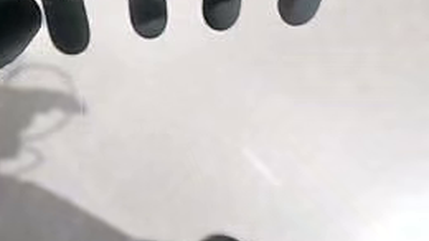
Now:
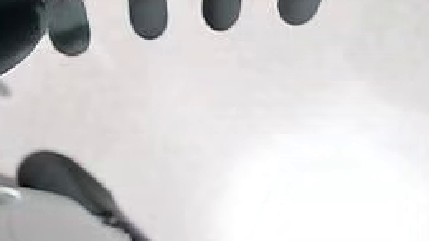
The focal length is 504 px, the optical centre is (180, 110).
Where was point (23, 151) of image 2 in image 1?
[202, 229]
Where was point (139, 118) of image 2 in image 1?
[312, 203]
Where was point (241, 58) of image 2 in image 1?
[418, 147]
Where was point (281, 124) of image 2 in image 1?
out of view
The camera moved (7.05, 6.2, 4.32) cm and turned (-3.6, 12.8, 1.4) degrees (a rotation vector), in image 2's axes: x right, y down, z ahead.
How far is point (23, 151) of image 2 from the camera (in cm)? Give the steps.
Match in image 1: (202, 229)
Lens distortion: small
With the camera's turn undone = (202, 229) rotated by (3.6, -12.8, -1.4) degrees = (91, 198)
Shift in x = 91 - 23 = 68 px
Pixels from centre = 91 - 180 = -89 px
Depth = (focal length × move right - pixels from centre × move ahead) / shift = (504 × 7.05 - (-89) × 4.32) / 68 = (3553.2 - (-384.48)) / 68 = 3937.68 / 68 = 57.9 cm
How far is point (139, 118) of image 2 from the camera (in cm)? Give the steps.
Match in image 1: (312, 203)
Lens distortion: small
With the camera's turn undone = (312, 203) rotated by (3.6, -12.8, -1.4) degrees = (198, 166)
Shift in x = 198 - 139 = 59 px
Pixels from centre = 198 - 180 = 18 px
Depth = (focal length × move right - pixels from centre × move ahead) / shift = (504 × 7.05 - 18 × 4.32) / 59 = (3553.2 - 77.76) / 59 = 3475.44 / 59 = 58.9 cm
